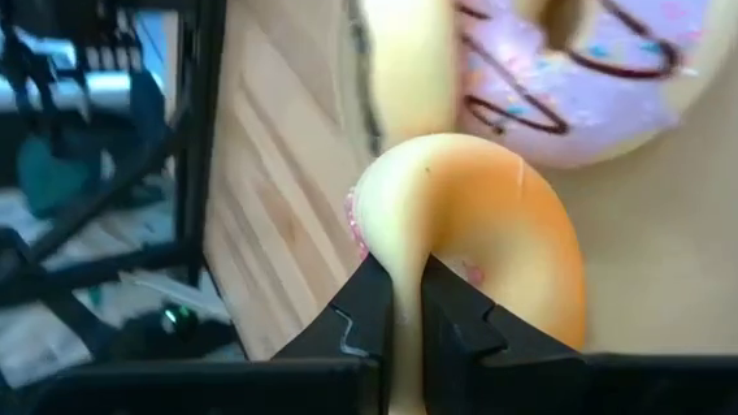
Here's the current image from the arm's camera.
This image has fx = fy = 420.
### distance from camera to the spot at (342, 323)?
roughly 6.9 centimetres

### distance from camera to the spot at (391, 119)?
roughly 12.5 centimetres

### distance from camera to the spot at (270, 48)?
roughly 31.2 centimetres

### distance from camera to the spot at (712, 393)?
roughly 3.5 centimetres

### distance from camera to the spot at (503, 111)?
roughly 12.6 centimetres

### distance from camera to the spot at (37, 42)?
roughly 31.1 centimetres

